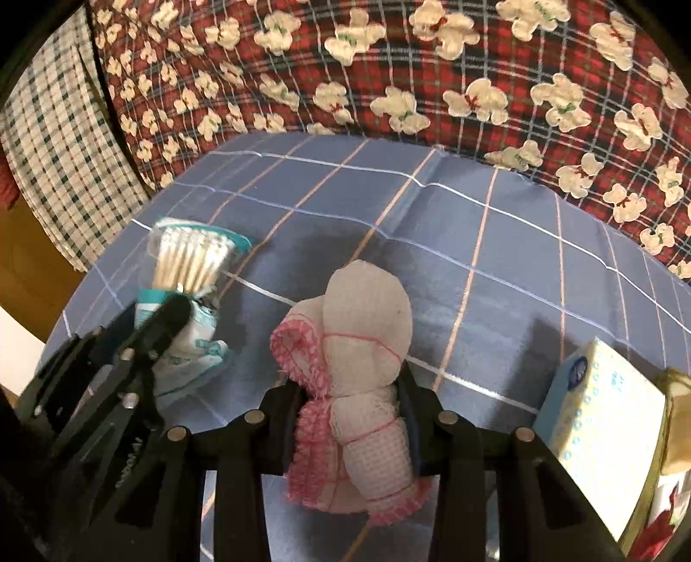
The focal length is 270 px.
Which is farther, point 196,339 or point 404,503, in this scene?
point 196,339

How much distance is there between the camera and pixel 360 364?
8.8 cm

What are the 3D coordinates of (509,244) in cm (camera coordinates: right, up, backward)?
(14.6, 4.8, -20.6)

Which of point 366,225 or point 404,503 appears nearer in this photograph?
point 404,503

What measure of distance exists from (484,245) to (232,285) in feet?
0.711

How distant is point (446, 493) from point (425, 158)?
329 millimetres

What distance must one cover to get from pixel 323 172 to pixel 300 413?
273mm

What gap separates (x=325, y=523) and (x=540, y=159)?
0.401 meters

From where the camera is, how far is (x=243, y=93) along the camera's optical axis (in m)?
0.329

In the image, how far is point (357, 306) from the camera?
90 millimetres

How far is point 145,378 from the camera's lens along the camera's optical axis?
83mm

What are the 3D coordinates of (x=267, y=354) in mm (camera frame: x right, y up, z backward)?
(-55, -38, -169)

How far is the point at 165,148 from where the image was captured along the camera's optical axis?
503 millimetres

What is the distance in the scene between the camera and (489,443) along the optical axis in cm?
6.6

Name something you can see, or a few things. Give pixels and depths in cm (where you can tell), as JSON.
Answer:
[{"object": "rolled pink-and-white cloth", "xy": [359, 342], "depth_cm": 8.8}, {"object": "blue cloth", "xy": [497, 260], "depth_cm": 19.8}, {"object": "pale blue tissue pack", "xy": [605, 411]}, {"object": "gold-edged packet", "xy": [674, 415]}]

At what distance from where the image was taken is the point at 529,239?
0.209 metres

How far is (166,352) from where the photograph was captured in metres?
0.109
